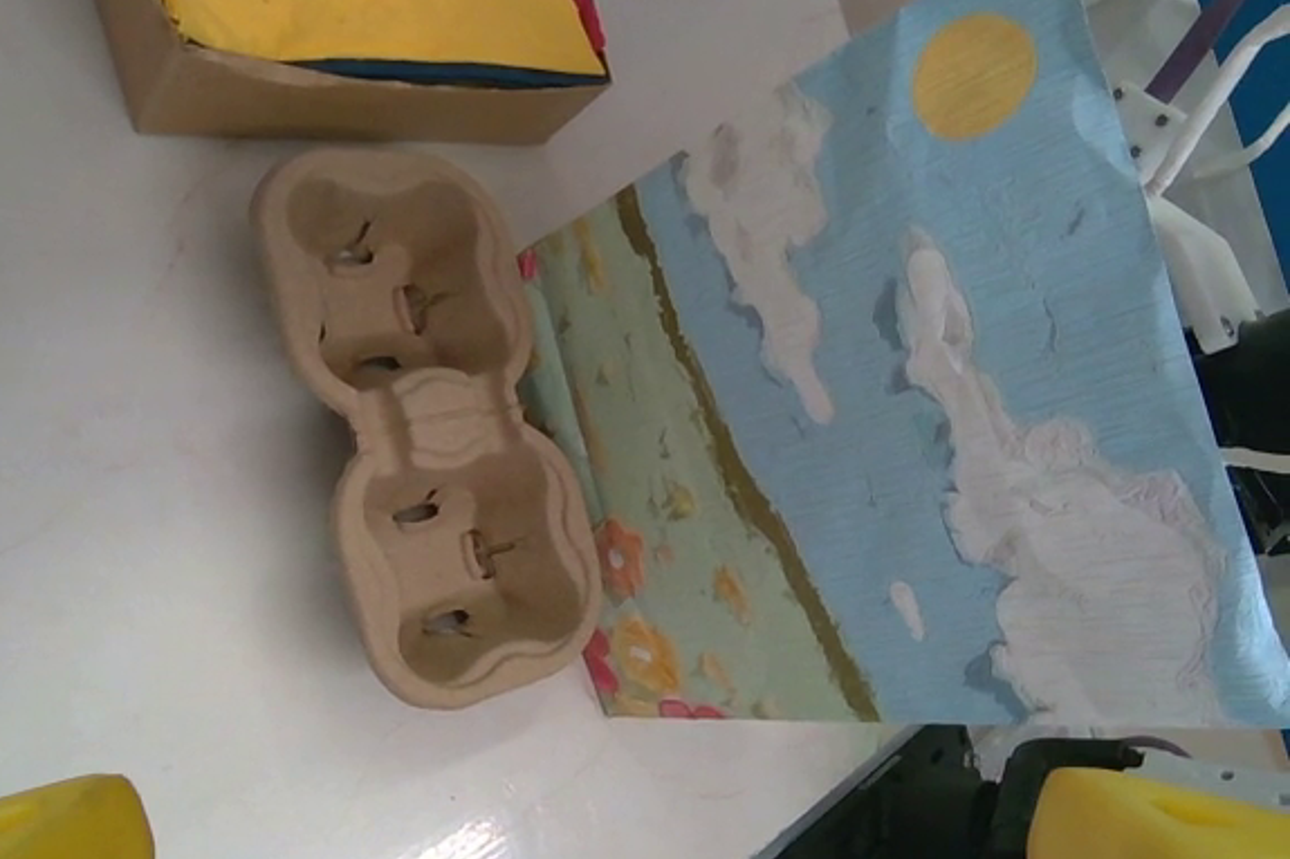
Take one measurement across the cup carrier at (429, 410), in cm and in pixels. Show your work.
Actual size ≈ 21.1 cm
Endpoints: (358, 150), (506, 691)
Size in pixels = sqrt((506 - 358)^2 + (691 - 150)^2) = 561 px
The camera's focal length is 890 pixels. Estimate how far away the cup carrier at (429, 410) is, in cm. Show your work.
Depth = focal length * actual size / size in pixels = 890 * 21.1 / 561 = 33.5 cm
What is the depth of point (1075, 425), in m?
0.22
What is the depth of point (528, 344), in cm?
36.3
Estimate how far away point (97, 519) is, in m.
0.30
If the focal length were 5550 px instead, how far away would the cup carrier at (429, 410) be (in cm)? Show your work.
Depth = focal length * actual size / size in pixels = 5550 * 21.1 / 561 = 208.7 cm
